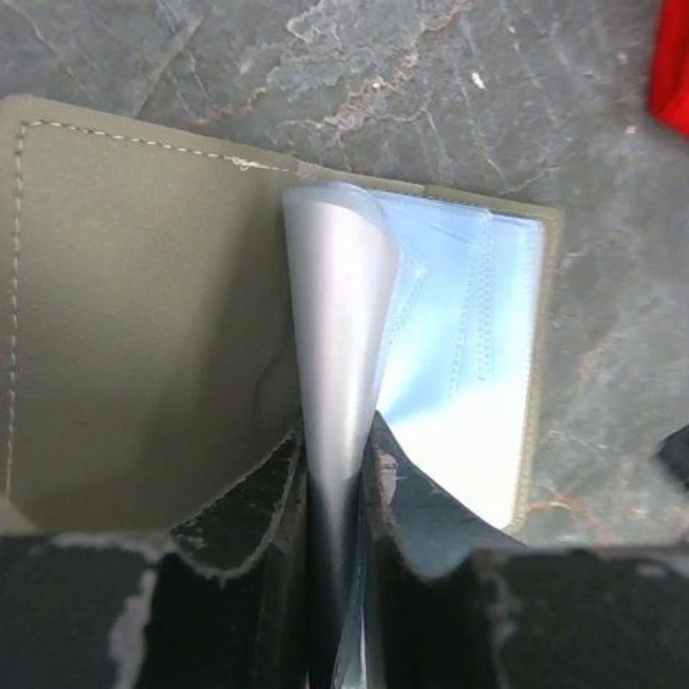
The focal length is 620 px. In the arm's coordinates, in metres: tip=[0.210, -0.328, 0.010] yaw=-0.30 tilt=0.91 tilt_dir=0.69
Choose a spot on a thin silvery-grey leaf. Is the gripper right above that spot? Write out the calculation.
Thin silvery-grey leaf: pixel (343, 316)
Spot straight below the gripper: (317, 416)
Offset right in the picture ≈ -0.015 m (measured in the arm's xy plane; from this camera angle, the point appears right of the landing spot)
Offset up in the picture ≈ 0.029 m
Picture right, in the arm's axes = (cos(yaw), sin(yaw)) = (cos(-0.30), sin(-0.30)) = (0.955, -0.296)
Picture up, in the arm's axes = (-sin(yaw), cos(yaw)) = (0.296, 0.955)
Move = offset right × picture right + offset up × picture up = -0.015 × (0.955, -0.296) + 0.029 × (0.296, 0.955) = (-0.006, 0.032) m
Target = tip + move = (0.210, -0.328) + (-0.006, 0.032) = (0.204, -0.296) m
Distance to move = √((-0.006)² + 0.032²) = 0.033 m
Lined up (within 0.02 m)? 0.033 ≥ 0.02, so no
